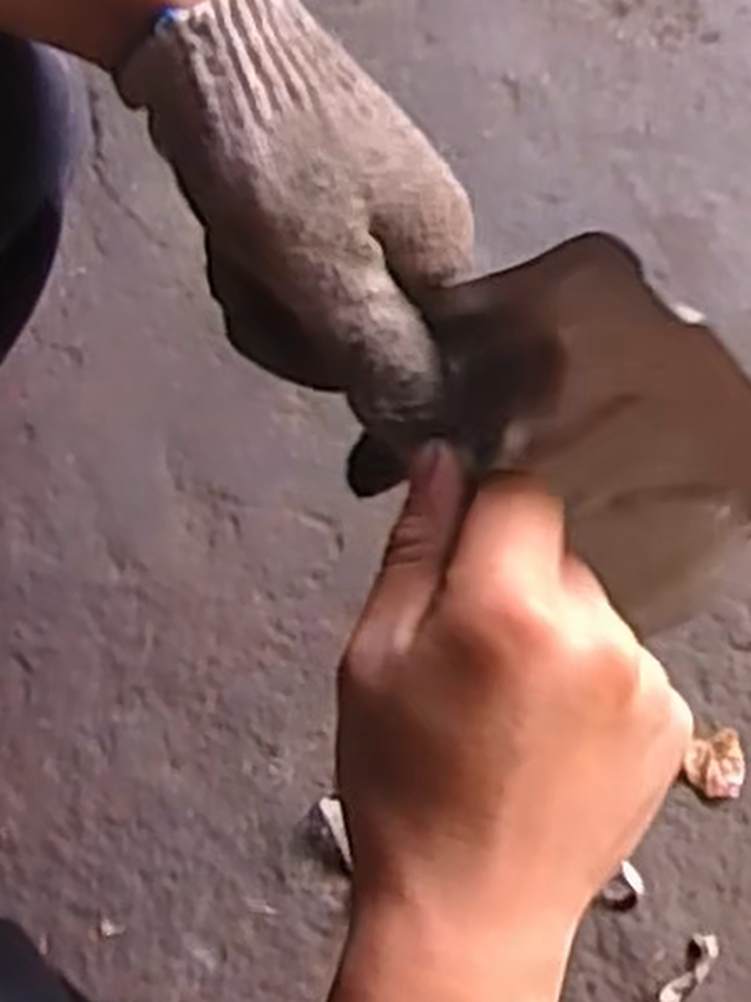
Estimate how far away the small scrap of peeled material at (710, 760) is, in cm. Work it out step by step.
Edges: (716, 728), (716, 802)
True size ≈ 4.7 cm
Size in the image = 802 - 728 = 74 px
Focal length ≈ 1270 px
Depth = focal length · true size / size in the image = 1270 · 4.7 / 74 = 80.7 cm
